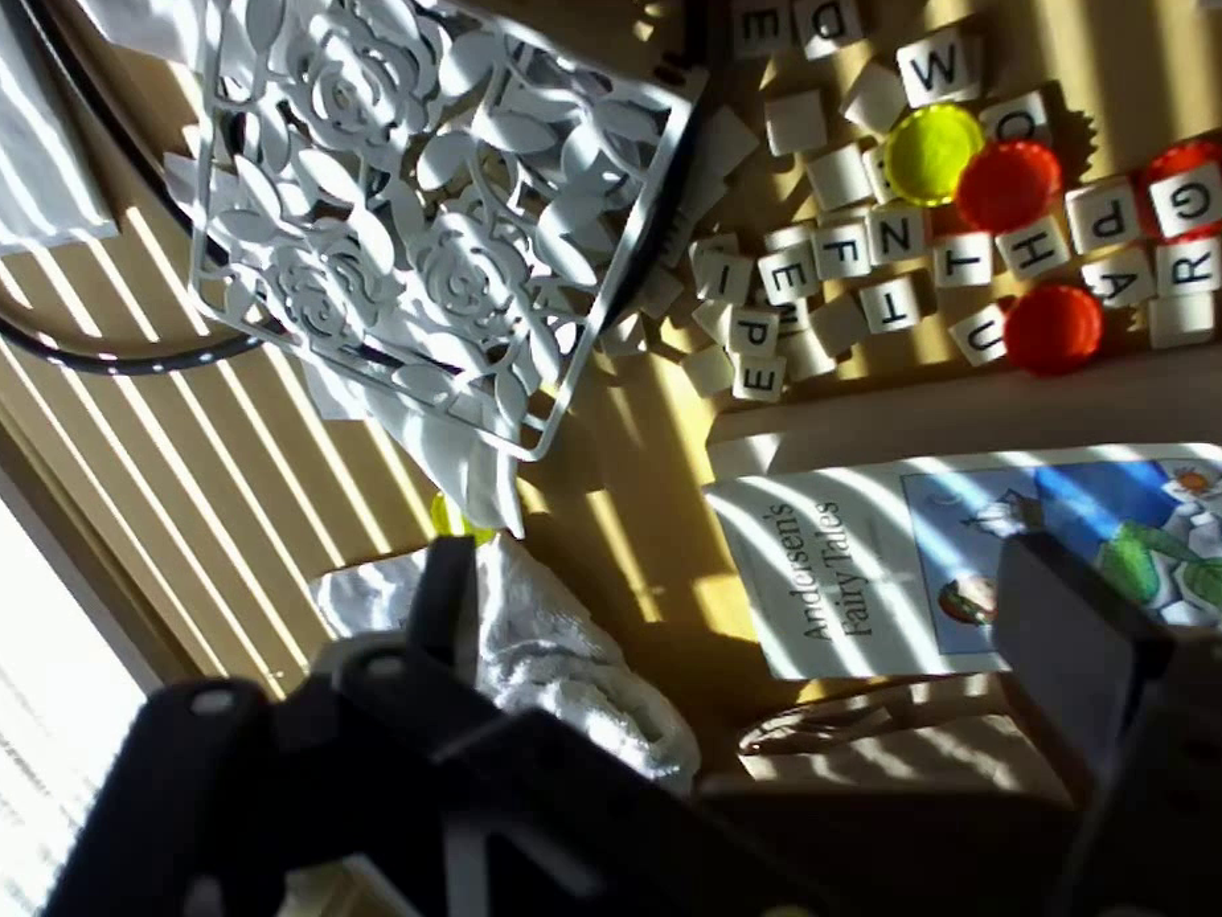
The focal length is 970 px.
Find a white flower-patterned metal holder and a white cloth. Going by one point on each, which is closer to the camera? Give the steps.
White flower-patterned metal holder: pixel (439, 151), depth ≈ 32.6 cm
White cloth: pixel (550, 663), depth ≈ 47.6 cm
Comparison: 32.6 < 47.6
Answer: white flower-patterned metal holder
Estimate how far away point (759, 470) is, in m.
0.384
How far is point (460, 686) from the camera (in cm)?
11.2
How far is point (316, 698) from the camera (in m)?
0.117
